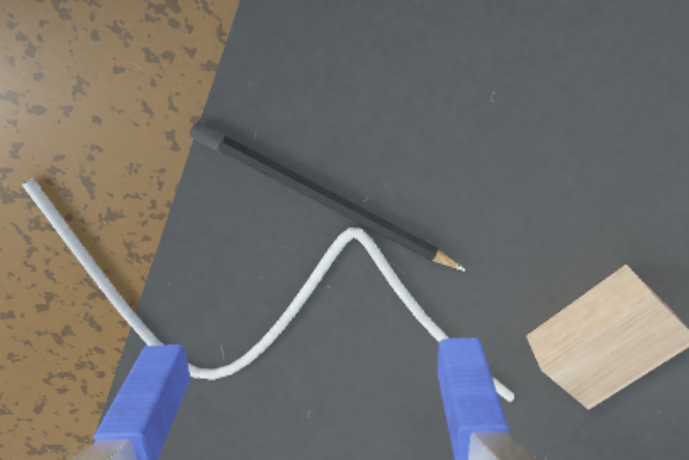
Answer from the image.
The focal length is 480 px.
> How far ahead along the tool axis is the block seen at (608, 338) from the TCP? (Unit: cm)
~8.8 cm
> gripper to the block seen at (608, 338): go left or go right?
Right
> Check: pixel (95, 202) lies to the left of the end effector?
Yep
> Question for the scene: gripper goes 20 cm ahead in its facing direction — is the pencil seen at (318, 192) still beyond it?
Nope
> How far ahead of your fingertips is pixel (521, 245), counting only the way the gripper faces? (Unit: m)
~0.113 m
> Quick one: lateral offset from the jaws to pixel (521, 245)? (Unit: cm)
9.4 cm to the right
